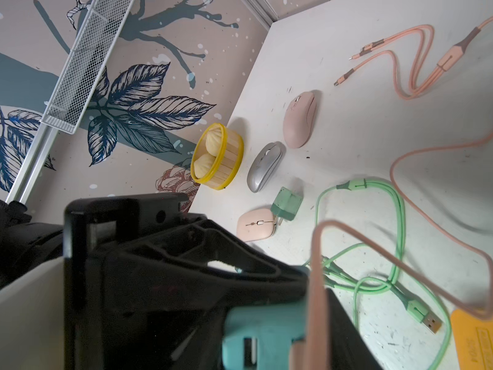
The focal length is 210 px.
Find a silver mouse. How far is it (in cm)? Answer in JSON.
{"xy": [264, 166], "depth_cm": 43.9}
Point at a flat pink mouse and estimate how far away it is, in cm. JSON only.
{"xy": [255, 224], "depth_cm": 40.3}
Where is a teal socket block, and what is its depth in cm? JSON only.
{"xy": [262, 333], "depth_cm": 8.0}
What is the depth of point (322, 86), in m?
0.42
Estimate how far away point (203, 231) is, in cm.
12.8
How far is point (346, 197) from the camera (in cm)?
31.6
